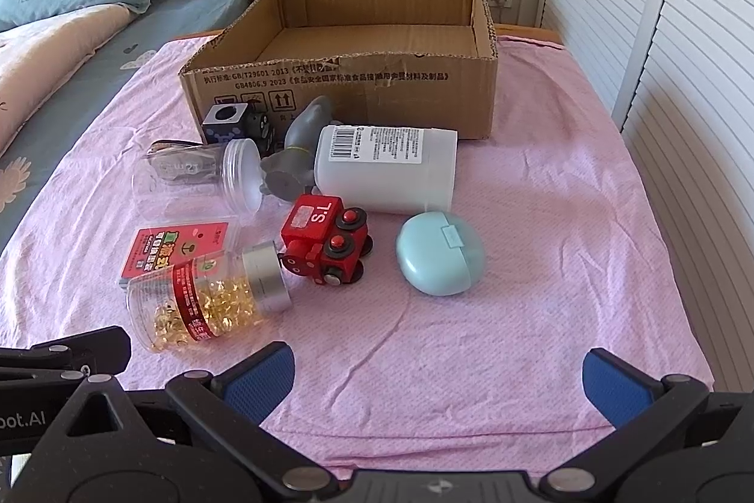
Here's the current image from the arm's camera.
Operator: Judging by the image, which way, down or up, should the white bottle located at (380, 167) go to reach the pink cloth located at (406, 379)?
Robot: down
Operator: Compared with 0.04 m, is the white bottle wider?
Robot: Yes
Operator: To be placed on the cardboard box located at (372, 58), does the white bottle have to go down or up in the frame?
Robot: up
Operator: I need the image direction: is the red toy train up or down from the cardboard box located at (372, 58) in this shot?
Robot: down
